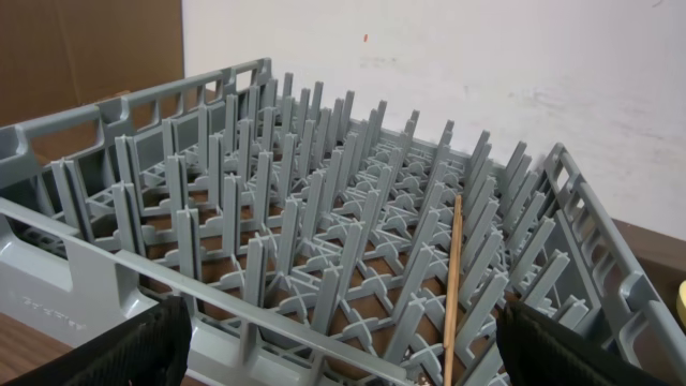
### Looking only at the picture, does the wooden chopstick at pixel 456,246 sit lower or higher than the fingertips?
higher

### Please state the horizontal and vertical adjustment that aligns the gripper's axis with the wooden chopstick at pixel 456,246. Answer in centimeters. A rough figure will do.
12 right, then 14 down

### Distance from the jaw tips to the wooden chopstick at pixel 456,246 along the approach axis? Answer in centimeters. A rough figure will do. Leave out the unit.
24

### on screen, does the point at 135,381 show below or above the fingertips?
below

